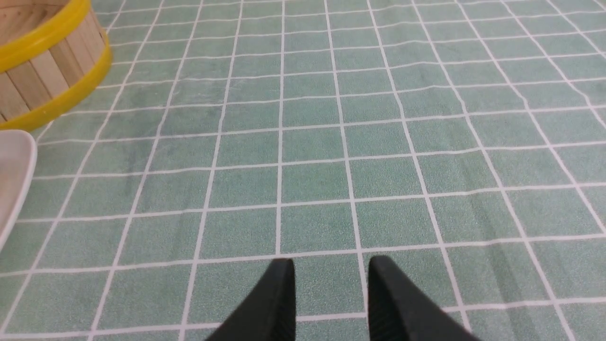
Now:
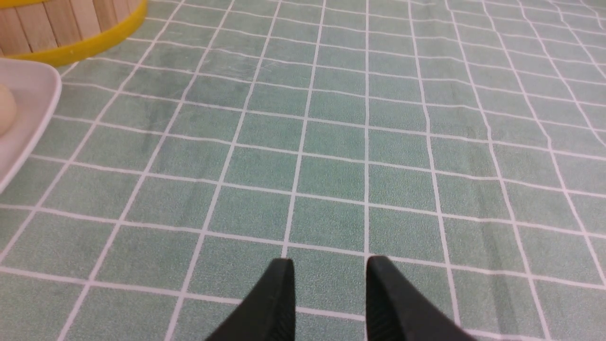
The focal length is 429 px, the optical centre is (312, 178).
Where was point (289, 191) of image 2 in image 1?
[275, 203]
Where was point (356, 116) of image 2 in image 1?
[330, 116]
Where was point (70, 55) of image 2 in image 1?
[43, 115]
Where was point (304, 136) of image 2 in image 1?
[281, 146]
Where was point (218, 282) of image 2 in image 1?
[217, 307]
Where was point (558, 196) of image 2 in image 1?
[544, 153]
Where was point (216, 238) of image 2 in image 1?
[209, 265]
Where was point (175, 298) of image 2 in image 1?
[176, 332]
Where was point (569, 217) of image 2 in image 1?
[557, 172]
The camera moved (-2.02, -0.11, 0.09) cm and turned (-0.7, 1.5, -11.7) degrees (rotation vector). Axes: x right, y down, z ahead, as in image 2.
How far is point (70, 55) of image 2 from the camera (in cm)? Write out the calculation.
Same point in image 1: (43, 115)
Lens distortion: small
With the camera's turn undone = (43, 115) rotated by (0.7, -1.5, 11.7) degrees = (46, 53)
Shift in x = 46 - 70 = -24 px
Pixels from centre = 46 - 312 = -266 px
Depth = (focal length * move right - pixels from centre * move ahead) / shift = (429 * (-2.02) - (-266) * 0.09) / (-24) = (-866.58 - (-23.94)) / (-24) = -842.64 / (-24) = 35.1 cm
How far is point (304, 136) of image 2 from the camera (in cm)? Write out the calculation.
Same point in image 1: (281, 146)
Lens distortion: small
With the camera's turn undone = (281, 146) rotated by (0.7, -1.5, 11.7) degrees = (277, 134)
Shift in x = 277 - 304 = -27 px
Pixels from centre = 277 - 312 = -35 px
Depth = (focal length * move right - pixels from centre * move ahead) / shift = (429 * (-2.02) - (-35) * 0.09) / (-27) = (-866.58 - (-3.15)) / (-27) = -863.43 / (-27) = 32.0 cm
